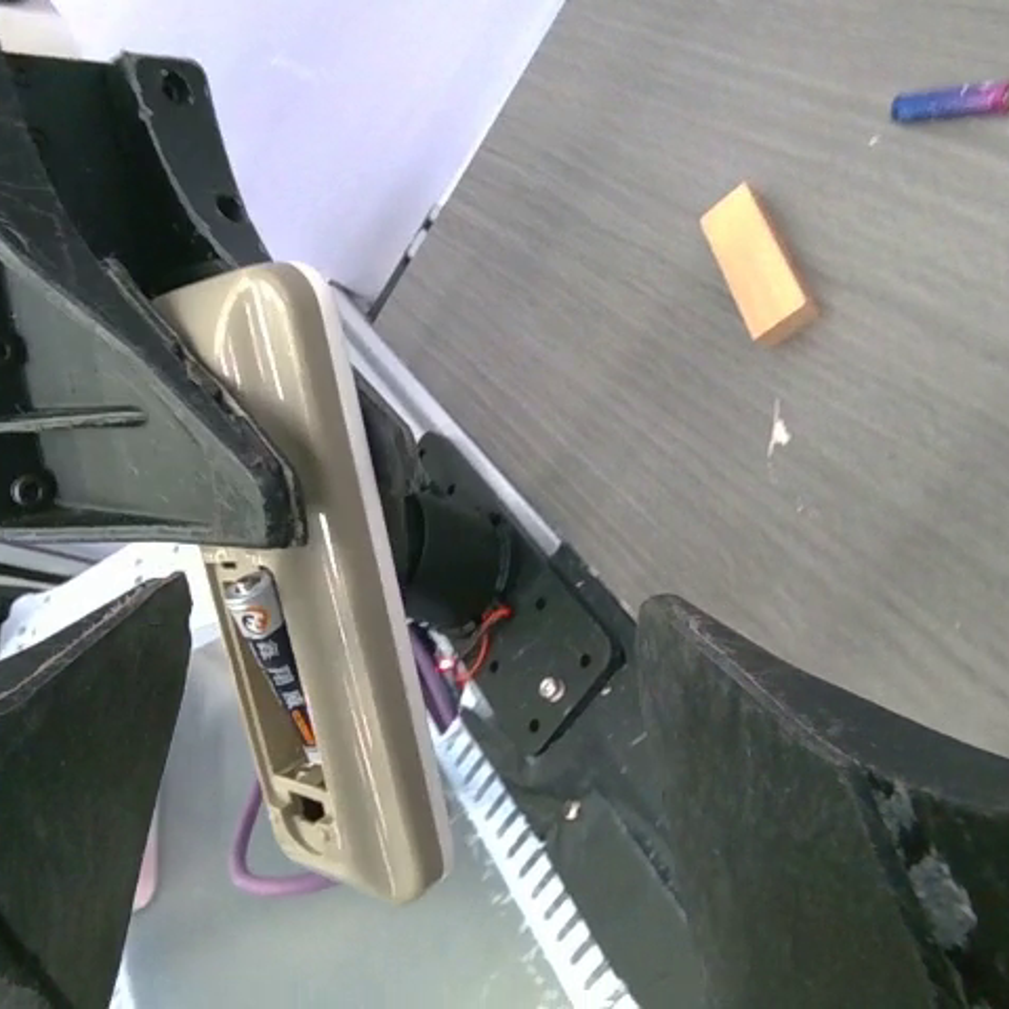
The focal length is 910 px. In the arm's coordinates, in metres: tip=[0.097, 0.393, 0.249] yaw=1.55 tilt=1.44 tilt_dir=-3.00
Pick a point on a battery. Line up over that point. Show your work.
Battery: pixel (253, 598)
Going straight down, the gripper lands at: (977, 785)
Gap right in the image ~ -0.037 m
Gap up in the image ~ 0.011 m
Image right, in the arm's axes = (cos(yaw), sin(yaw)) = (cos(1.55), sin(1.55)) = (0.021, 1.000)
Image up, in the arm's axes = (-sin(yaw), cos(yaw)) = (-1.000, 0.021)
Move = gap right * image right + gap up * image up = -0.037 * (0.021, 1.000) + 0.011 * (-1.000, 0.021) = (-0.012, -0.037) m
Goal = tip + move = (0.097, 0.393) + (-0.012, -0.037) = (0.085, 0.356) m
Distance to move = sqrt((-0.012)**2 + (-0.037)**2) = 0.039 m
Lined up already (within 0.02 m)? 0.039 >= 0.02, so no
